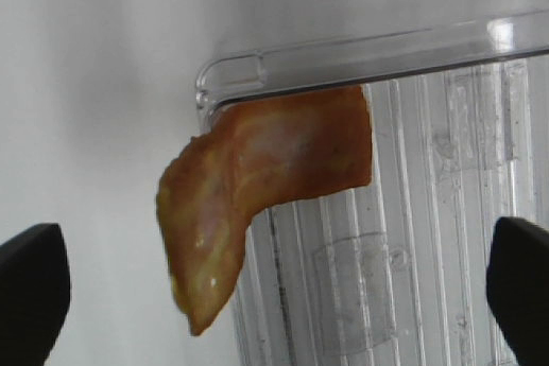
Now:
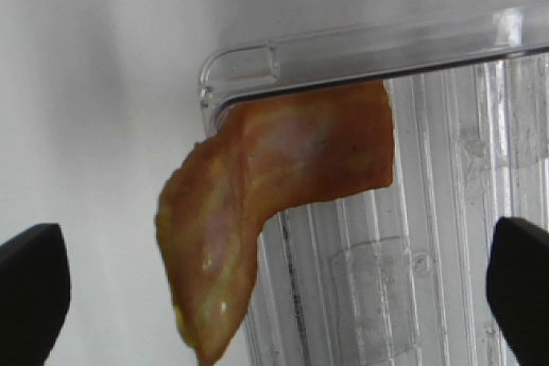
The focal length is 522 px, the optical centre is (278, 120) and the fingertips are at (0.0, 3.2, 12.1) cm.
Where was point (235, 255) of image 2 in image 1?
[225, 239]
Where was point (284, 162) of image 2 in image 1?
[271, 162]
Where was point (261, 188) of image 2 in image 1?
[250, 185]
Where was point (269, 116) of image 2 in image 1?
[258, 119]
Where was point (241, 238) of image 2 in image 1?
[230, 225]
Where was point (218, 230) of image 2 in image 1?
[210, 215]
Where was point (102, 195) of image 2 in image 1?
[105, 193]
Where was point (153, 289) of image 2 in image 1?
[149, 284]
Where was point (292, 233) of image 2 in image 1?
[278, 229]
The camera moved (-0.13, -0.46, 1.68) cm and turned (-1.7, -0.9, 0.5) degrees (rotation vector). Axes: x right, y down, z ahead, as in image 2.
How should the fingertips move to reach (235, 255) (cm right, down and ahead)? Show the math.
In image 1: (225, 239)
Lens distortion: small
Corrected for the turn = (225, 239) rotated by (1.7, 0.9, -0.5) degrees = (235, 223)
Parallax in y = 223 − 255 = -32 px
Pixels from centre = 223 − 120 = 103 px
Depth = (focal length × move down − pixels from centre × move ahead) ÷ parallax = (522 × (-0.46) − 103 × 1.68) ÷ (-32) = (-240.12 − 173.04) ÷ (-32) = -413.16 ÷ (-32) = 12.9 cm
Right of the camera = (x − centre x) × depth ÷ focal length = (235 − 278) × 12.9 ÷ 522 = -1.1 cm
Down from the camera = (y − centre y) × depth ÷ focal length = (255 − 120) × 12.9 ÷ 522 = 3.3 cm
From the fingertips = (right, down, depth) − fingertips = (-1.1, 3.3, 12.9) − (0.0, 3.2, 12.1) = (-1.1, 0.1, 0.8) cm
Between the fingers? maybe
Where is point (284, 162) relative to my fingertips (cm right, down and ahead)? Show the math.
In image 1: (271, 162)
Lens distortion: small
Corrected for the turn = (271, 162) rotated by (1.7, 0.9, -0.5) degrees = (280, 146)
Parallax in y = 146 − 162 = -16 px
Pixels from centre = 146 − 120 = 26 px
Depth = (focal length × move down − pixels from centre × move ahead) ÷ parallax = (522 × (-0.46) − 26 × 1.68) ÷ (-16) = (-240.12 − 43.68) ÷ (-16) = -283.8 ÷ (-16) = 17.7 cm
Right of the camera = (x − centre x) × depth ÷ focal length = (284 − 278) × 17.7 ÷ 522 = 0.2 cm
Down from the camera = (y − centre y) × depth ÷ focal length = (162 − 120) × 17.7 ÷ 522 = 1.4 cm
From the fingertips = (right, down, depth) − fingertips = (0.2, 1.4, 17.7) − (0.0, 3.2, 12.1) = (0.2, -1.8, 5.6) cm
Between the fingers? no
